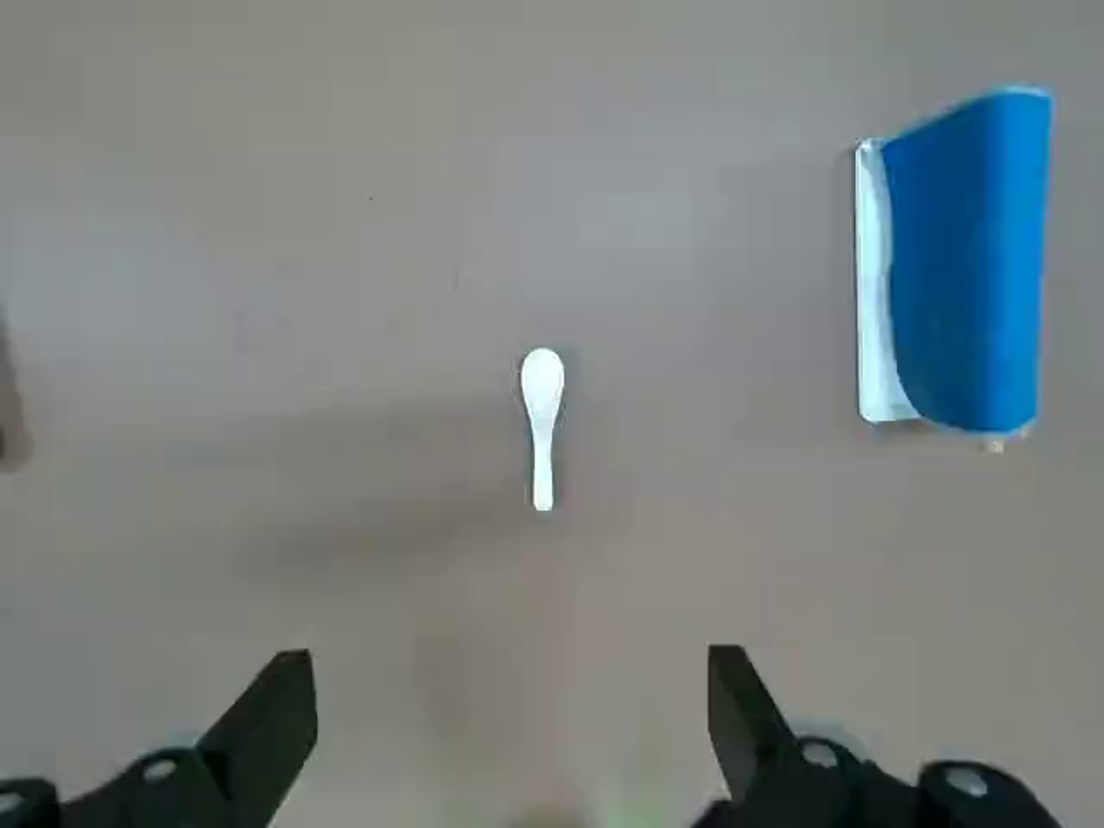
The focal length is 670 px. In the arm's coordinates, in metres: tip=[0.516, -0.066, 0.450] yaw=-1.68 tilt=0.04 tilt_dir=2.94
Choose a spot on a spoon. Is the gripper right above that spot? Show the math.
Spoon: at (542, 428)
Where the gripper would land: (547, 402)
Gap right in the picture ≈ -0.005 m
Gap up in the picture ≈ -0.024 m
Picture right, in the arm's axes = (cos(yaw), sin(yaw)) = (cos(-1.68), sin(-1.68)) = (-0.109, -0.994)
Picture up, in the arm's axes = (-sin(yaw), cos(yaw)) = (0.994, -0.109)
Move = gap right × picture right + gap up × picture up = -0.005 × (-0.109, -0.994) + (-0.024) × (0.994, -0.109) = (-0.023, 0.008) m
New position = tip + move = (0.516, -0.066) + (-0.023, 0.008) = (0.493, -0.058) m
Distance to move = √((-0.023)² + 0.008²) = 0.024 m
Lined up (within 0.02 m)? 0.024 ≥ 0.02, so no
